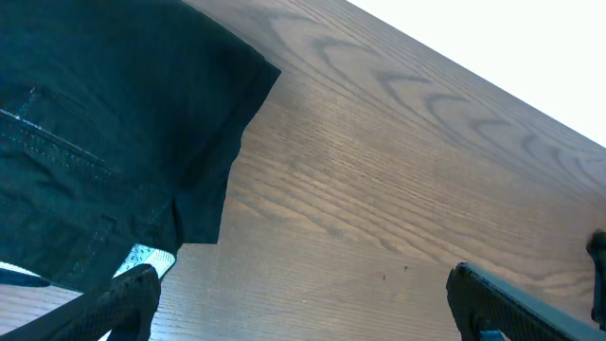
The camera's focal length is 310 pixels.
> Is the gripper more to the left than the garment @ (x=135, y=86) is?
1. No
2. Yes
1
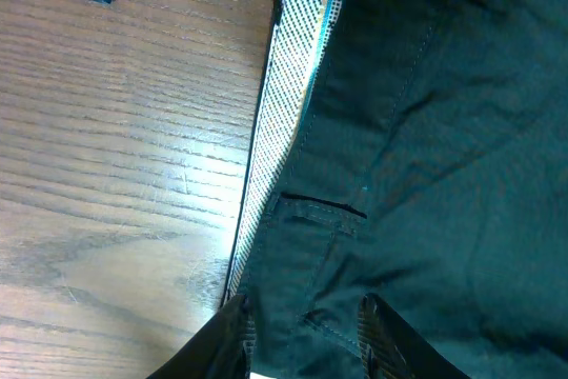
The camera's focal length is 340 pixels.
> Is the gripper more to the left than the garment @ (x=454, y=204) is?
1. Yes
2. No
1
